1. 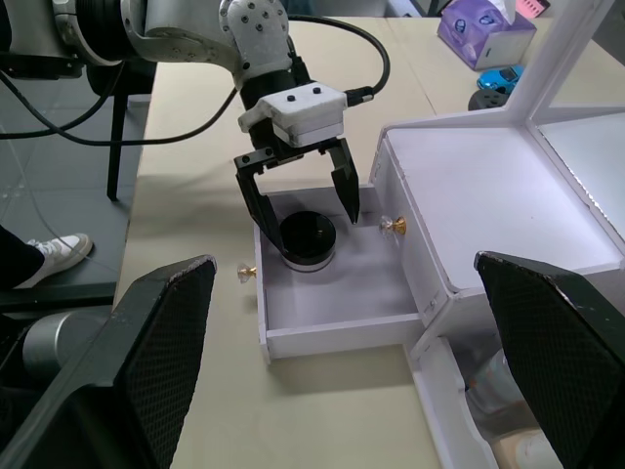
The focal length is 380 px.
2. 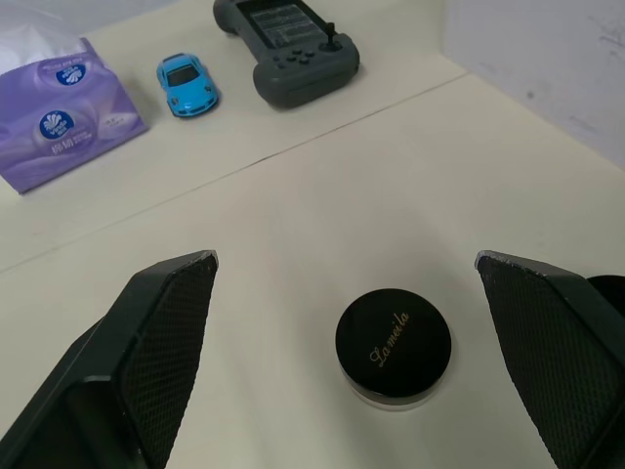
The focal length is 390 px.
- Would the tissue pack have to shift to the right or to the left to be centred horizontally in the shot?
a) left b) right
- b
